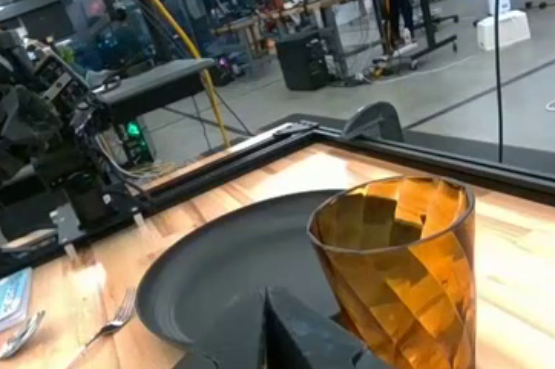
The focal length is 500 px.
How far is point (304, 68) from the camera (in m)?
5.032
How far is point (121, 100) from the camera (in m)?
1.110
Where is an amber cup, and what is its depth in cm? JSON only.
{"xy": [393, 228], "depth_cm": 31.5}
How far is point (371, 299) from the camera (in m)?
0.265
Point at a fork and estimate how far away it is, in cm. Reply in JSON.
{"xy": [106, 328], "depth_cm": 48.7}
